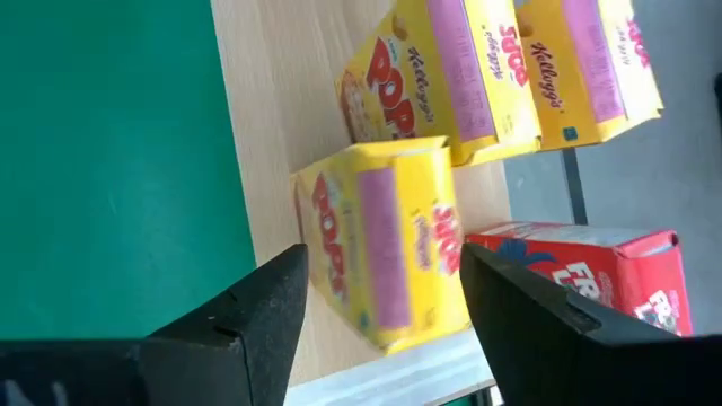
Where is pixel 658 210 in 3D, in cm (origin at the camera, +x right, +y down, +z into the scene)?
(137.0, 3.9, 166.2)

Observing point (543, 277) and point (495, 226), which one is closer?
point (543, 277)

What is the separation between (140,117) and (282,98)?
0.188 m

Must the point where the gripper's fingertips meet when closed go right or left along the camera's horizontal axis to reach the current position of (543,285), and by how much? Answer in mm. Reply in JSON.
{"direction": "right", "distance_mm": 28}

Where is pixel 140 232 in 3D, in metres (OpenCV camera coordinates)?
(-0.205, 0.029, 0.341)

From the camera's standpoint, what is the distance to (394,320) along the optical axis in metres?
0.127

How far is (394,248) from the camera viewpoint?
12.8cm

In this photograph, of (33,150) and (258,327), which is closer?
(258,327)

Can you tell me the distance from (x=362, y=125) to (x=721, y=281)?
240.2 centimetres

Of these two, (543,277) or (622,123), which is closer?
(543,277)

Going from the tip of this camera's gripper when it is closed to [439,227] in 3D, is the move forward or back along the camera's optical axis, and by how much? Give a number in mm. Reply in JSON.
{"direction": "forward", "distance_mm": 22}

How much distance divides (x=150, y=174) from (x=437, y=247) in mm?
314

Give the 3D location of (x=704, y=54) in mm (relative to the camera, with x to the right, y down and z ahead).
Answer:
(1681, -716, 1772)

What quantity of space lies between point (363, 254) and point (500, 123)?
2.79 inches

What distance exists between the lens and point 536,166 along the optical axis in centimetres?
146.6

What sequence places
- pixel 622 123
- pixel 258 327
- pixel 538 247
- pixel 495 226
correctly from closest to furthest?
pixel 258 327, pixel 622 123, pixel 538 247, pixel 495 226

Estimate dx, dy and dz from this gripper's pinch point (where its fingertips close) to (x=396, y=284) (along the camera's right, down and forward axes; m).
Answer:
(0.002, 0.010, 0.018)

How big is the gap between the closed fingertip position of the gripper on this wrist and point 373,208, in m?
0.026

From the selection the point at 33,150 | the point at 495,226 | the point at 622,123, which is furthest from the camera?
the point at 33,150

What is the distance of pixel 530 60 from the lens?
0.591 ft

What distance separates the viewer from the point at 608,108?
0.160 meters

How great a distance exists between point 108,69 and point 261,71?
201 mm

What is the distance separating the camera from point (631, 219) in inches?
63.48

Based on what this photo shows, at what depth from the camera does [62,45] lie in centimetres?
32.7

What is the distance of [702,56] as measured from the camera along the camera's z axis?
1.769 meters

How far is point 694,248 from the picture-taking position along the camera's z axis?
1730 mm

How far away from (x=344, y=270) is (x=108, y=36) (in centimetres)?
34.4
